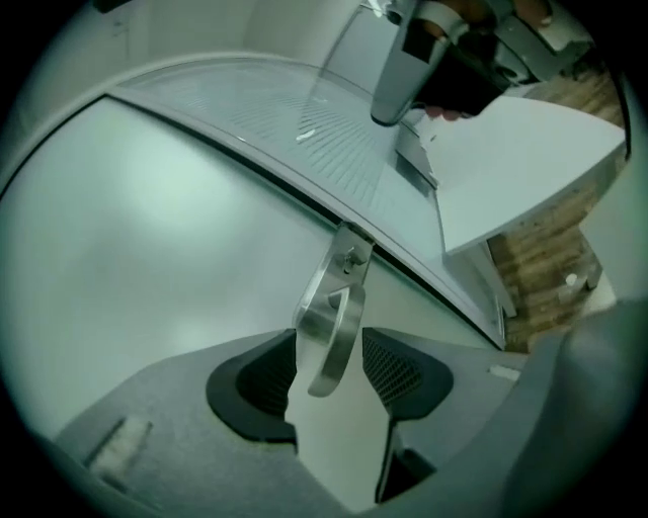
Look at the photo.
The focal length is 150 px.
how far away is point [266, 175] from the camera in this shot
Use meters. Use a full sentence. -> From the viewpoint of this photo, point [266, 175] is 0.231 meters away.
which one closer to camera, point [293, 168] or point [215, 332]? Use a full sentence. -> Of point [293, 168] and point [215, 332], the one in front from the camera's view is point [215, 332].
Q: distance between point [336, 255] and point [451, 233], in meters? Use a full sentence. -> A string stretched from point [336, 255] to point [451, 233] would measure 0.381 meters.
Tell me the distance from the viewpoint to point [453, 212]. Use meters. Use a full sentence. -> The z-distance from the camera to point [453, 212] is 0.383 meters.
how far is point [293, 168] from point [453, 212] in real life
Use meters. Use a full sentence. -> Between point [453, 212] and point [293, 168], the distance is 0.472 meters.
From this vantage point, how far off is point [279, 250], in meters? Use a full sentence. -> The camera sees point [279, 250] at a depth of 0.200 meters.
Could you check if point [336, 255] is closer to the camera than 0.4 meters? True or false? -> true
